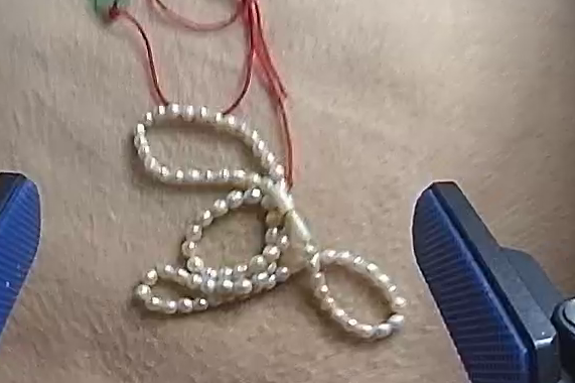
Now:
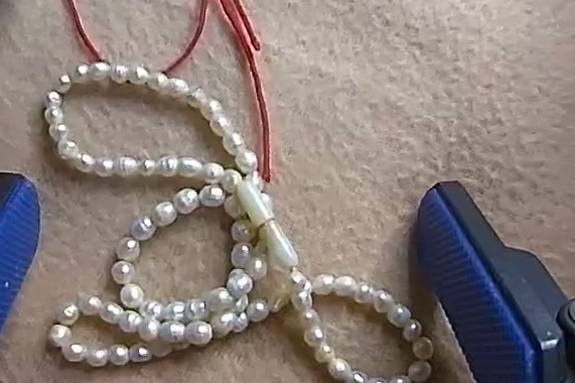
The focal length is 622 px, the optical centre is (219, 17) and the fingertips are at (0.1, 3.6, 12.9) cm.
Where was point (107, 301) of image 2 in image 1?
[178, 268]
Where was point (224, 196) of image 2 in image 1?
[261, 195]
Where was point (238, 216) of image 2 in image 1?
[270, 209]
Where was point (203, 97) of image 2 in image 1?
[247, 129]
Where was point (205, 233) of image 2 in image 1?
[247, 221]
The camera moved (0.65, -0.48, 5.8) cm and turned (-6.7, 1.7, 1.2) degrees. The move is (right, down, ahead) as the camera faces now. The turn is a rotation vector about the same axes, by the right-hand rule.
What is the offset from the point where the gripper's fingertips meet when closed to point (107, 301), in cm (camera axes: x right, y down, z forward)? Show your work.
Match in image 1: (178, 268)
Lens distortion: large, but it has little effect on this depth
Without the rotation = (178, 268) rotated by (6.7, -1.7, -1.2) degrees = (166, 188)
Parallax in y = 188 - 301 = -113 px
Pixels from centre = 188 - 17 = 171 px
Depth = (focal length * move down - pixels from centre * move ahead) / parallax = (622 * (-0.48) - 171 * 5.8) / (-113) = (-298.56 - 991.8) / (-113) = -1290.36 / (-113) = 11.4 cm
Right of the camera ~ -2.3 cm
Down from the camera ~ 5.7 cm
From the fingertips = (right, down, depth) - fingertips = (-2.3, 5.7, 11.4) - (0.1, 3.6, 12.9) = (-2.4, 2.1, -1.5) cm
Between the fingers? maybe
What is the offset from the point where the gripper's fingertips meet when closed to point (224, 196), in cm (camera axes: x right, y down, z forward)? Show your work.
Match in image 1: (261, 195)
Lens distortion: small
Without the rotation = (261, 195) rotated by (6.7, -1.7, -1.2) degrees = (244, 118)
Parallax in y = 118 - 196 = -78 px
Pixels from centre = 118 - 17 = 101 px
Depth = (focal length * move down - pixels from centre * move ahead) / parallax = (622 * (-0.48) - 101 * 5.8) / (-78) = (-298.56 - 585.8) / (-78) = -884.36 / (-78) = 11.3 cm
Right of the camera = (x - centre x) * depth / focal length = (224 - 219) * 11.3 / 622 = 0.1 cm
Down from the camera = (y - centre y) * depth / focal length = (196 - 17) * 11.3 / 622 = 3.3 cm
From the fingertips = (right, down, depth) - fingertips = (0.1, 3.3, 11.3) - (0.1, 3.6, 12.9) = (0.0, -0.3, -1.6) cm
Between the fingers? yes
